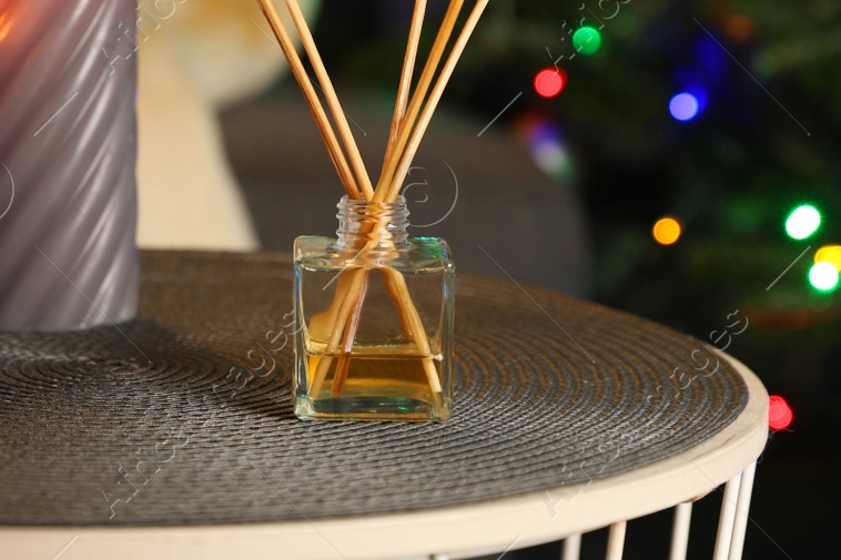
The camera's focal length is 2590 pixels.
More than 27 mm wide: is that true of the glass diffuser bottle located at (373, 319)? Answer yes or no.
Yes
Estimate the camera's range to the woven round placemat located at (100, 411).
In this image, the depth of the woven round placemat located at (100, 411) is roughly 774 mm.
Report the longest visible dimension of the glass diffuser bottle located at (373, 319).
In the real world, the longest dimension of the glass diffuser bottle located at (373, 319) is about 65 mm.
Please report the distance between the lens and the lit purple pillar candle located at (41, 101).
Relative to the camera, the lit purple pillar candle located at (41, 101) sits at a depth of 877 mm.
